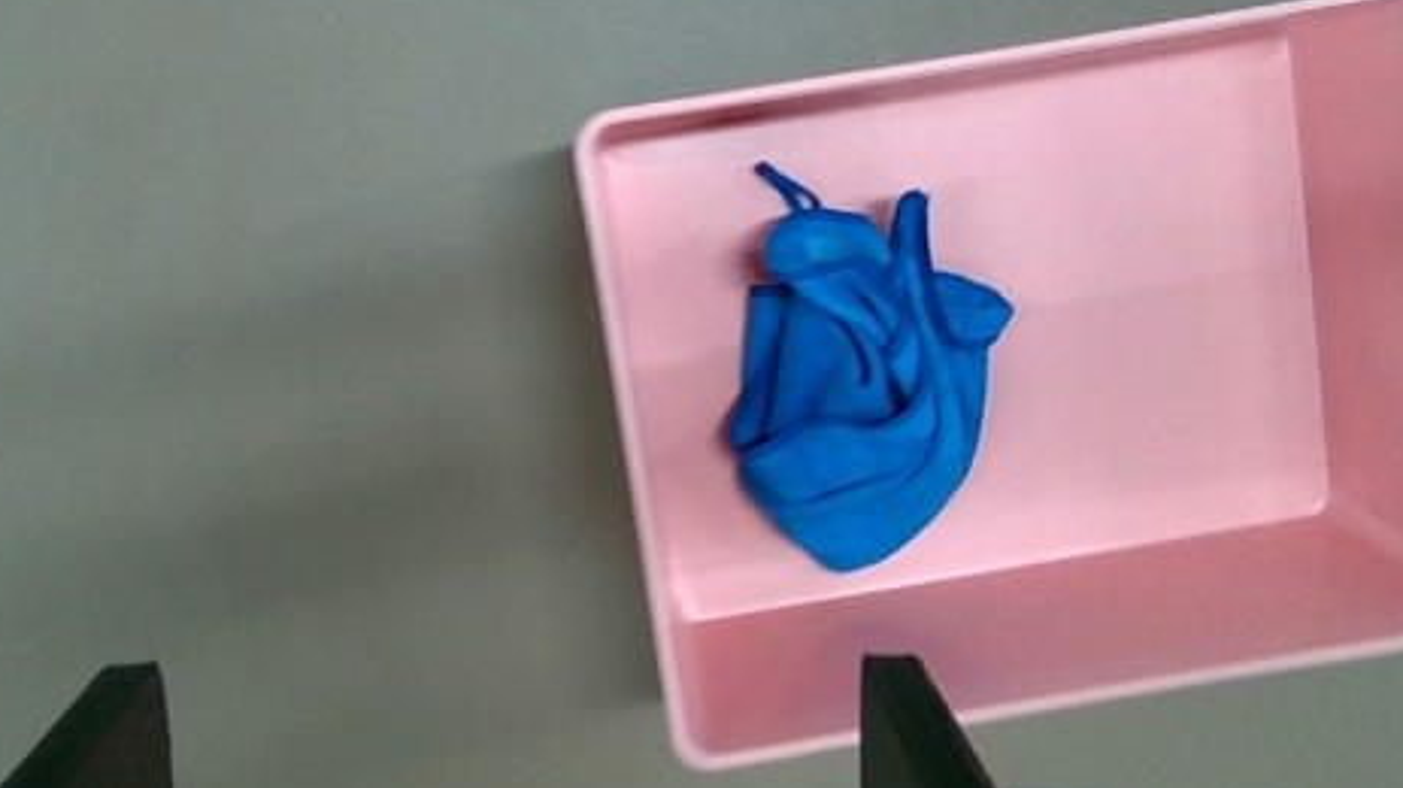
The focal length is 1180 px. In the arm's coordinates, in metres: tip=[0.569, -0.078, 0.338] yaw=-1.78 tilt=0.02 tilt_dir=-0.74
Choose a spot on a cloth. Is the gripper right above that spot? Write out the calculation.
Cloth: pixel (865, 377)
Where the gripper would land: (552, 314)
Gap right in the picture ≈ 0.125 m
Gap up in the picture ≈ -0.022 m
Picture right, in the arm's axes = (cos(yaw), sin(yaw)) = (cos(-1.78), sin(-1.78)) = (-0.208, -0.978)
Picture up, in the arm's axes = (-sin(yaw), cos(yaw)) = (0.978, -0.208)
Move = gap right × picture right + gap up × picture up = 0.125 × (-0.208, -0.978) + (-0.022) × (0.978, -0.208) = (-0.048, -0.118) m
Target = tip + move = (0.569, -0.078) + (-0.048, -0.118) = (0.521, -0.196) m
Distance to move = √((-0.048)² + (-0.118)²) = 0.127 m
Lined up (within 0.02 m)? 0.127 ≥ 0.02, so no
